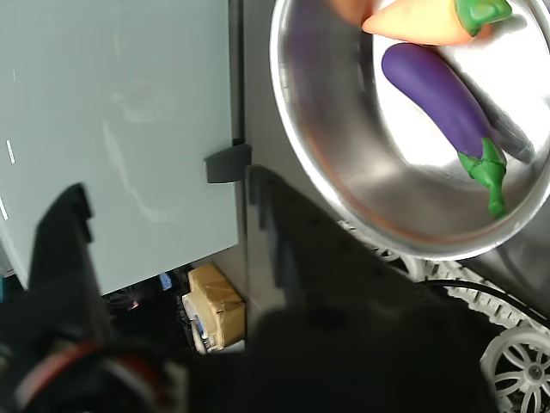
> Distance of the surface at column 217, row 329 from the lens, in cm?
Approximately 69.8 cm
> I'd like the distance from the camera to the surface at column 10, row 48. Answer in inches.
Approximately 12.2 in
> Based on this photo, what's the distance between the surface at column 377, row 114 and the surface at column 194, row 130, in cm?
Approximately 26.6 cm
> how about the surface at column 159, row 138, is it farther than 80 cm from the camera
No
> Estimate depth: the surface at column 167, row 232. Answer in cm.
Approximately 53.3 cm
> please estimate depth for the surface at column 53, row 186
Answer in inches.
Approximately 16.4 in
